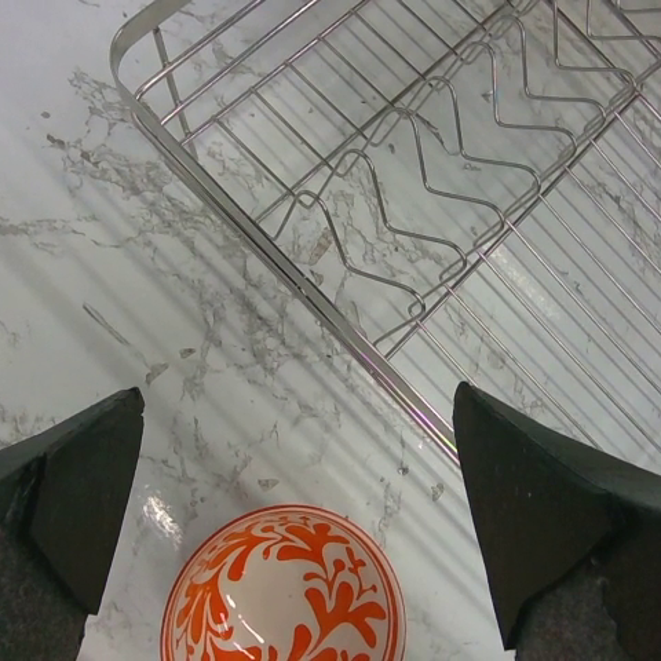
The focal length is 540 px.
sideways alignment to the orange bowl at x=284, y=592: 9 mm left
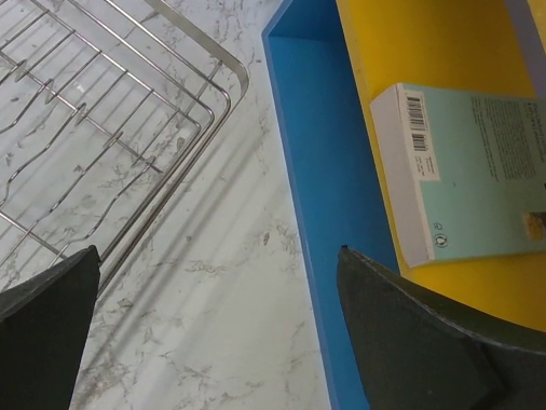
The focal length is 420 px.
sideways alignment to the book: 199 mm right
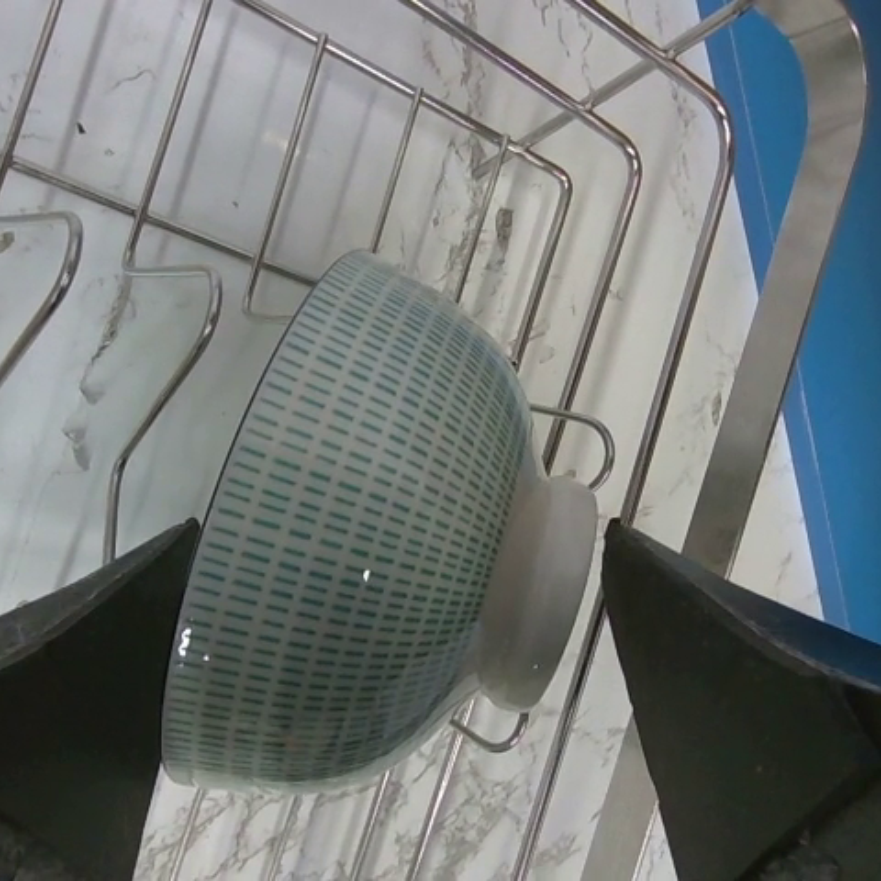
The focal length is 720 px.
sideways alignment to the pale teal-green bowl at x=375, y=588: 3 mm left
